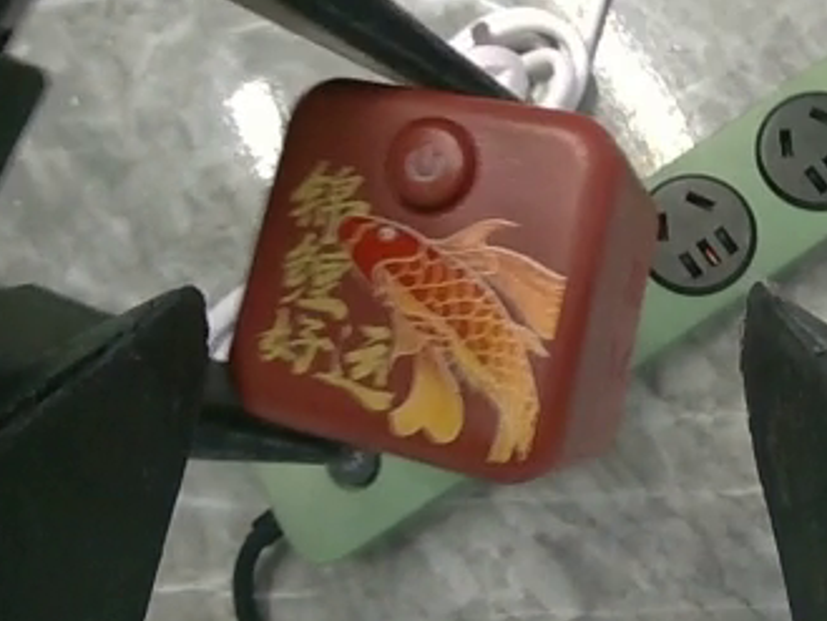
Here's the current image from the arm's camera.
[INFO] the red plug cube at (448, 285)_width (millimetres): 63
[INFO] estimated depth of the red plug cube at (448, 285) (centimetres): 14.7
